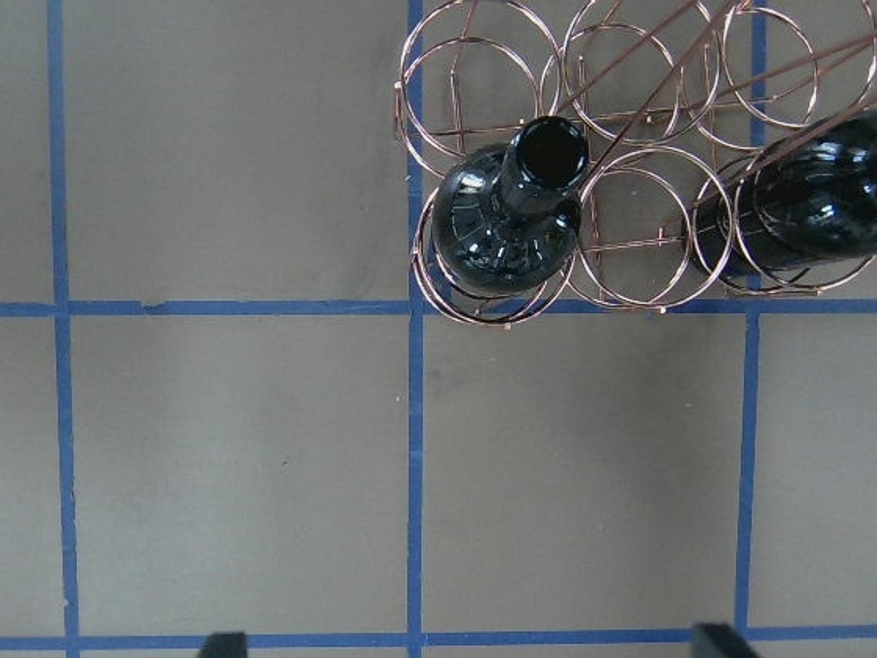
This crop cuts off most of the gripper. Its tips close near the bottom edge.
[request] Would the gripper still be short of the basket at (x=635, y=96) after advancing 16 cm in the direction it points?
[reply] yes
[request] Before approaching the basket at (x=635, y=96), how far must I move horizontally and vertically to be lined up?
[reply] 14.1 cm to the right and 21.8 cm up
